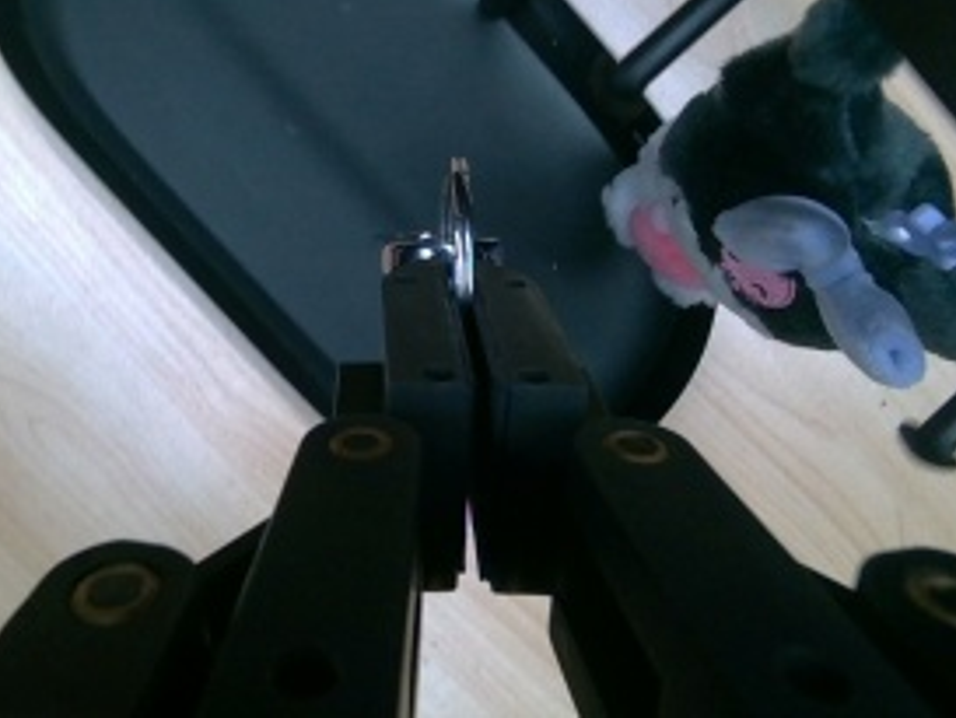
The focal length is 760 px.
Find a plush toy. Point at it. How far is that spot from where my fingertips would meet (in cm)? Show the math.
Where the fingertips would meet: at (451, 341), depth ≈ 11.2 cm
Plush toy: at (775, 201), depth ≈ 16.1 cm
Forward = object depth − fingertip depth = 16.1 − 11.2 = 4.9 cm
Right of the fingertips ≈ 7.3 cm
Down from the fingertips ≈ -2.7 cm
Total distance = √(forward² + right² + down²) = √(4.9² + 7.3² + (-2.7)²) = 9.2 cm
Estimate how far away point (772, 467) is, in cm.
30.1
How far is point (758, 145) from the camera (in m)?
0.160
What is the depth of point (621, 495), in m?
0.066
